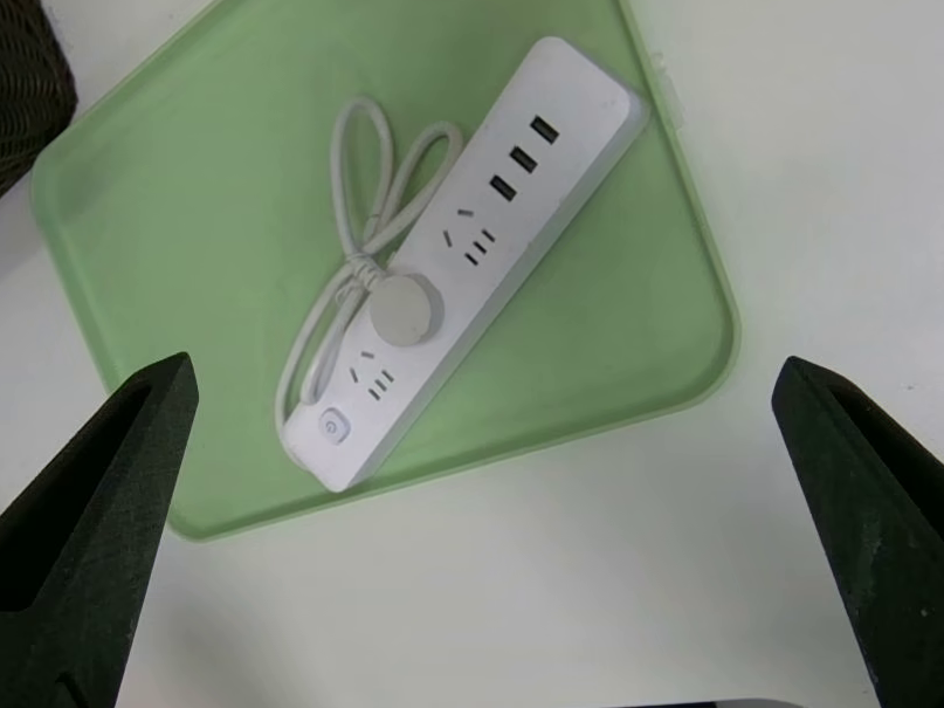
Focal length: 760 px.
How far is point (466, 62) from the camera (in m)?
0.341
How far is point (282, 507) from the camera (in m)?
0.464
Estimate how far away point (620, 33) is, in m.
0.308
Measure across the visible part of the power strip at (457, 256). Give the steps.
Physical size ~ 23.5 cm
Edge pixels: (299, 463), (601, 69)
Size in the image = sqrt((601 - 299)**2 + (463 - 69)**2) = 496 px
